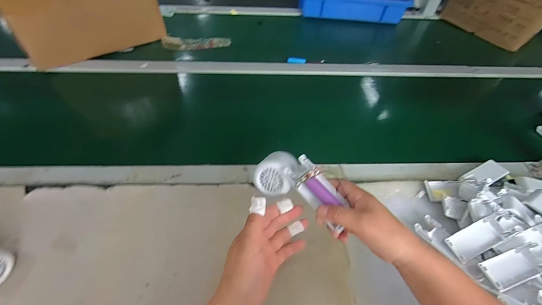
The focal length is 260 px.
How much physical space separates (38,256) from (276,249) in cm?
36.8

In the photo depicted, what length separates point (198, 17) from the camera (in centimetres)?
87.7

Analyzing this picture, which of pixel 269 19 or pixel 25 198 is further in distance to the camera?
pixel 269 19

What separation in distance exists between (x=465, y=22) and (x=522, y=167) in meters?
0.585

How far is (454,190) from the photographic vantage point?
1.516ft

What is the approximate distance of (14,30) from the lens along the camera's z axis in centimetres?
57.7

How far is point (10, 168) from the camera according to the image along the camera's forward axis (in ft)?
1.536

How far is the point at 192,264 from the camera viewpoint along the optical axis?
0.399 meters

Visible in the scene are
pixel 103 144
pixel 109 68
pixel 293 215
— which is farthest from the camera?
pixel 103 144

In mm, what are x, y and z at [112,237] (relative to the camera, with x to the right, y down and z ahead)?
(-256, 137, 417)

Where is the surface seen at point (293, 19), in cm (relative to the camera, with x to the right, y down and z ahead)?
(8.1, -47.1, 91.9)

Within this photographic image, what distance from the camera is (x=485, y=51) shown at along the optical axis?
2.836ft

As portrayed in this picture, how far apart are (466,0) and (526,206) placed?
0.727 m

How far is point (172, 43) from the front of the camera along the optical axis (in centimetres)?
75.3

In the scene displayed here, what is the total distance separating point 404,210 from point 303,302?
0.237 metres

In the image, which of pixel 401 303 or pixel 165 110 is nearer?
pixel 401 303

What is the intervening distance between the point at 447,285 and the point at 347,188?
0.462ft

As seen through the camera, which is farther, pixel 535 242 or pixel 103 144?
pixel 103 144

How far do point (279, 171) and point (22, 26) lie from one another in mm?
689

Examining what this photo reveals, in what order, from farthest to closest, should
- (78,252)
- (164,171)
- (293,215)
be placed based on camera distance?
(164,171)
(78,252)
(293,215)

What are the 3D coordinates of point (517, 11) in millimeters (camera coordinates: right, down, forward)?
(723, -413, 756)

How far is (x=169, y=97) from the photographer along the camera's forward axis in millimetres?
935

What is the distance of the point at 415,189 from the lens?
47.8 centimetres
